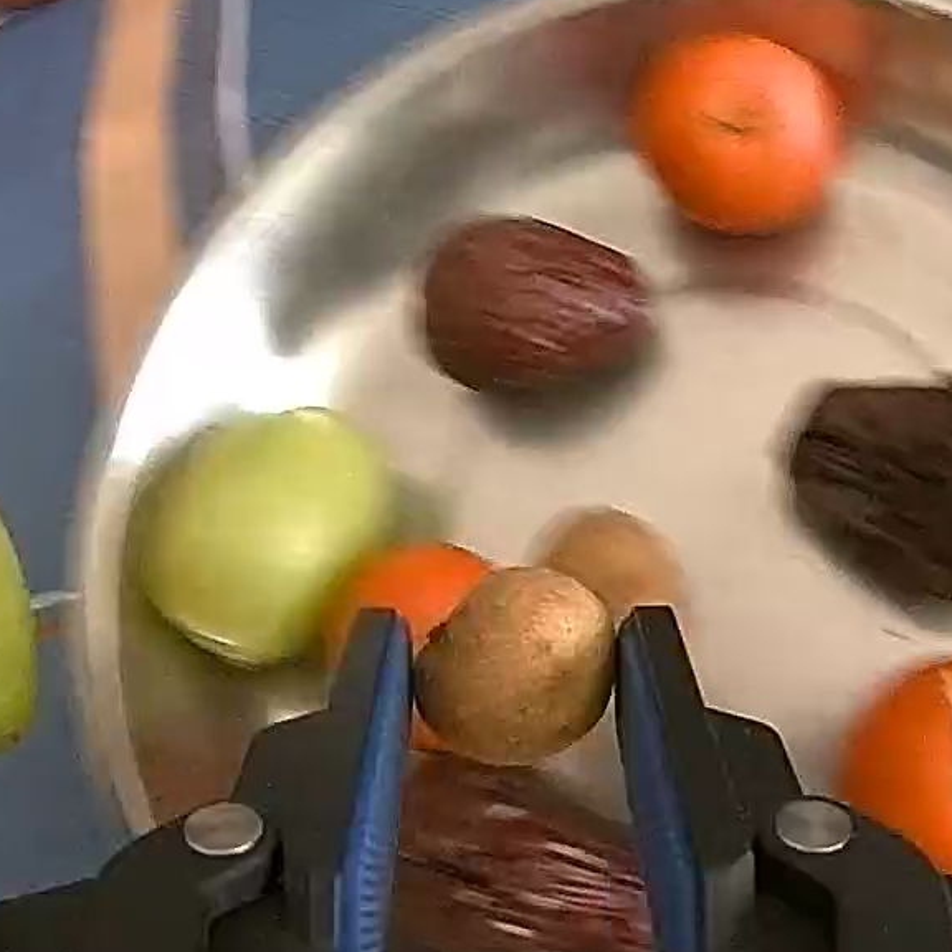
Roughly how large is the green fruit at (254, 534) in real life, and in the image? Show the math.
Actual span ≈ 4.9 cm
Edges: (185, 632), (338, 417)
Span in the image = sqrt((338 - 185)^2 + (632 - 417)^2) = 264 px
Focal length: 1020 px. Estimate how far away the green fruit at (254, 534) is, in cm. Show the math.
Distance = focal length * actual span / span in the image = 1020 * 4.9 / 264 = 18.9 cm
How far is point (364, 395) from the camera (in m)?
0.215
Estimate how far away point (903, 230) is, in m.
0.196
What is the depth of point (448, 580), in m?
0.167
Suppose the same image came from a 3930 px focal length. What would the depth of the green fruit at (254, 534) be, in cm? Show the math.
Distance = focal length * actual span / span in the image = 3930 * 4.9 / 264 = 72.9 cm
